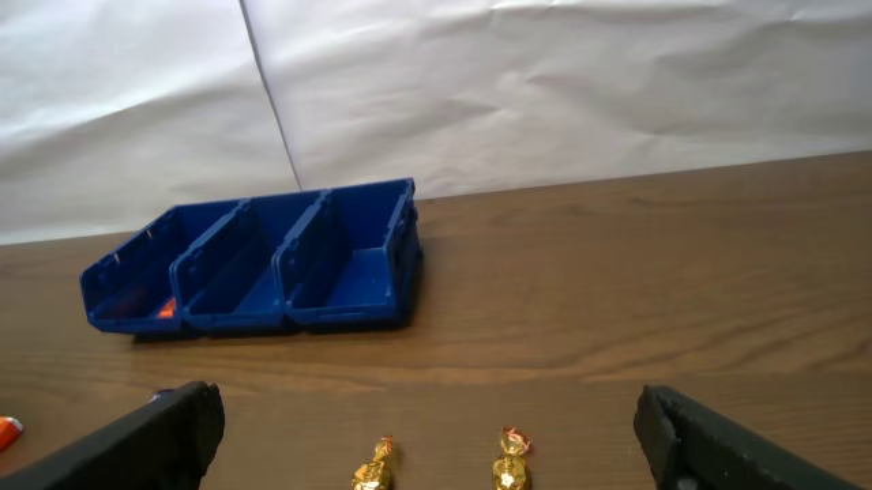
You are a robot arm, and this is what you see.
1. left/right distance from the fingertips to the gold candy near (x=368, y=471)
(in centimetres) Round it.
It's 4 centimetres left.
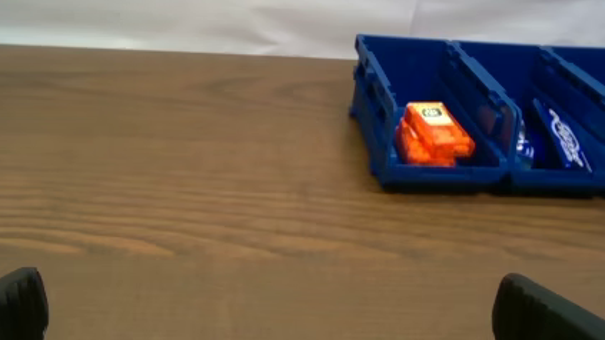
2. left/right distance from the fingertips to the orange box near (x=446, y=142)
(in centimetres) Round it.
It's 13 centimetres right.
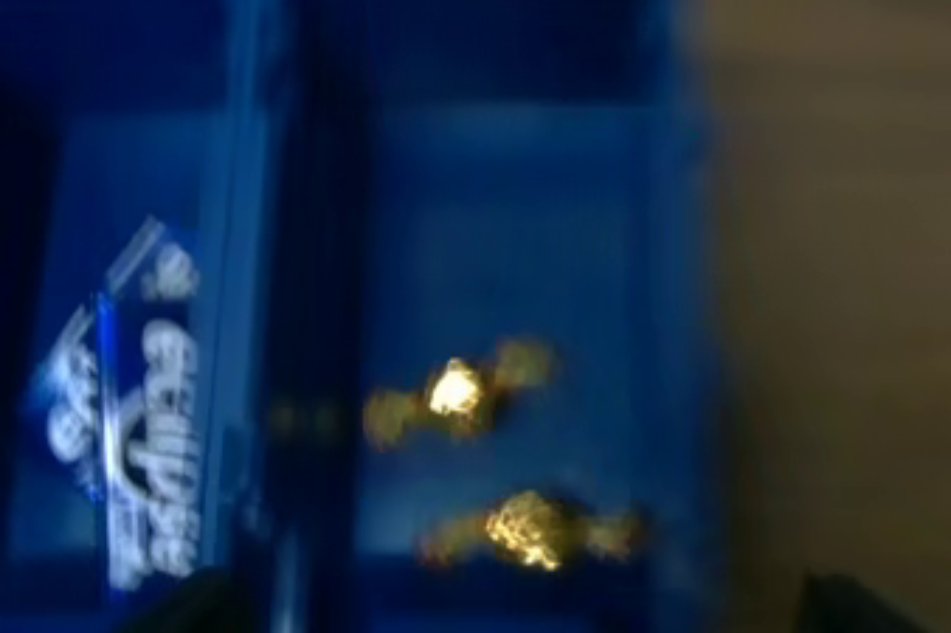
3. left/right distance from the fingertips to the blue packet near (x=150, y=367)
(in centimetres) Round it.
It's 10 centimetres left.
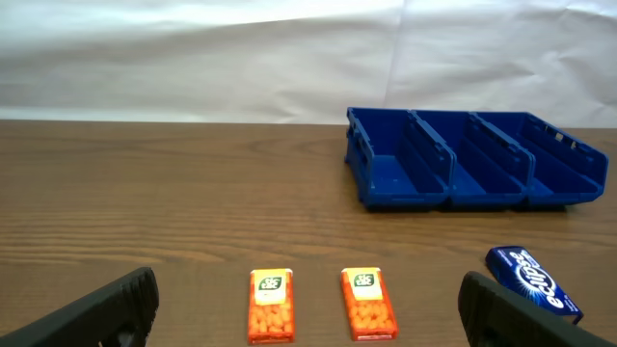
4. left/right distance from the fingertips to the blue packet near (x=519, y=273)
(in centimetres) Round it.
It's 19 centimetres right.
